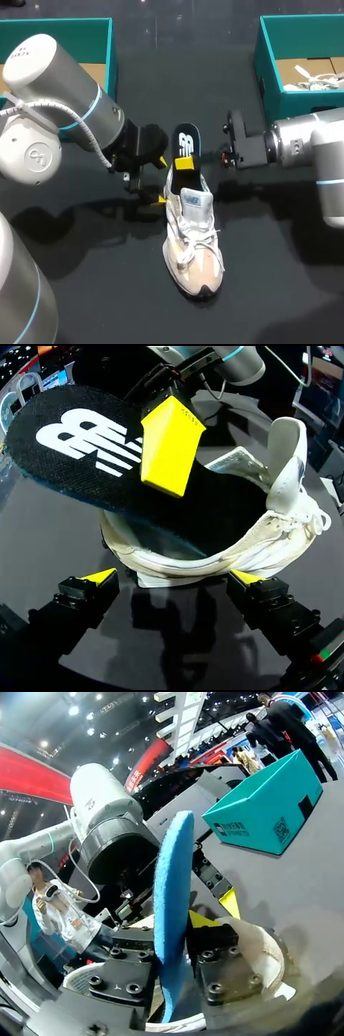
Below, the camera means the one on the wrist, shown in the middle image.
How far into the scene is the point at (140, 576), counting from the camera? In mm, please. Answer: The depth is 156 mm.
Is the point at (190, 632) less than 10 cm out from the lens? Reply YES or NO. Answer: NO
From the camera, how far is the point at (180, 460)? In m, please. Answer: Approximately 0.060 m.
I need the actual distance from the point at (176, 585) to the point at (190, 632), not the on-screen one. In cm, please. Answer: Around 6.4 cm.
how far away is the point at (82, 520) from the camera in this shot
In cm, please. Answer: It's 22.2 cm away.
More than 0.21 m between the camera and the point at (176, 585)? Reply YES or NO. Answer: NO
